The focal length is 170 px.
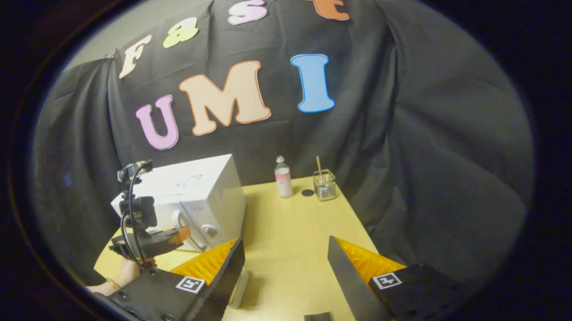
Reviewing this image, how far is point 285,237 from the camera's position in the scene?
49.1cm

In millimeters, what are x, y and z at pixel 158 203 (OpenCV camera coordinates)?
(-342, 124, 342)

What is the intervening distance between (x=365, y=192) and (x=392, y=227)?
35.7 cm

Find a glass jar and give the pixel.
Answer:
[325,185]

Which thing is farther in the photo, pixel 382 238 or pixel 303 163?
pixel 382 238

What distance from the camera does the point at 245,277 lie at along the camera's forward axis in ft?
1.08

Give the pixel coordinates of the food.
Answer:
[239,288]

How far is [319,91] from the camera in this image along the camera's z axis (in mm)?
650

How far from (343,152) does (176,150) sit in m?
0.84

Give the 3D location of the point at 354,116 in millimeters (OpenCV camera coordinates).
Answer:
(310, -229, 699)

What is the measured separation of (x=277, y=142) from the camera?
0.75m

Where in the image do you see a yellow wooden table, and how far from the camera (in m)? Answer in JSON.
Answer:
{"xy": [289, 260], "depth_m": 0.398}

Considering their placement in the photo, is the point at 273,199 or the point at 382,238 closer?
the point at 273,199

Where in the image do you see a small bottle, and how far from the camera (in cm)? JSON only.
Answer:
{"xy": [282, 176], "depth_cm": 67.5}

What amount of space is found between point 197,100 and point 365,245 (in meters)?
0.89

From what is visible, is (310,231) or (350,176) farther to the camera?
(350,176)

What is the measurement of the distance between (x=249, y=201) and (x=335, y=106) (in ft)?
2.00

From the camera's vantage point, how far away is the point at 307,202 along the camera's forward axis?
0.66m

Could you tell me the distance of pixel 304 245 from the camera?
1.478 feet

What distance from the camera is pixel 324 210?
1.962 feet

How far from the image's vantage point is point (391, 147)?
2.486ft
